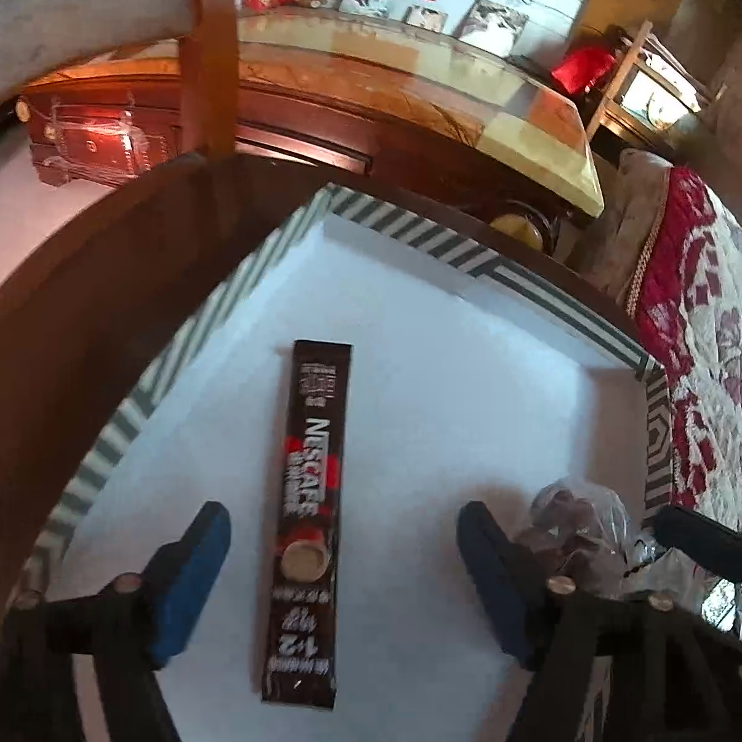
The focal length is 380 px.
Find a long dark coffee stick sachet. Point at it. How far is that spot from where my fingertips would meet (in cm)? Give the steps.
Where the fingertips would meet: pixel (342, 507), depth ≈ 13.1 cm
Long dark coffee stick sachet: pixel (310, 520), depth ≈ 13.1 cm
Ahead = object depth - fingertip depth = 13.1 - 13.1 = 0.0 cm
Right of the fingertips ≈ -1.1 cm
Down from the fingertips ≈ 0.5 cm
Total distance = √(ahead² + right² + down²) = √(0.0² + (-1.1)² + 0.5²) = 1.2 cm
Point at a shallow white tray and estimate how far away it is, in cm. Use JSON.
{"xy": [471, 353], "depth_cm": 18.3}
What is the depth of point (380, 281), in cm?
19.2
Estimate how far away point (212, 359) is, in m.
0.15
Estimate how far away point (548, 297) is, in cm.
17.4
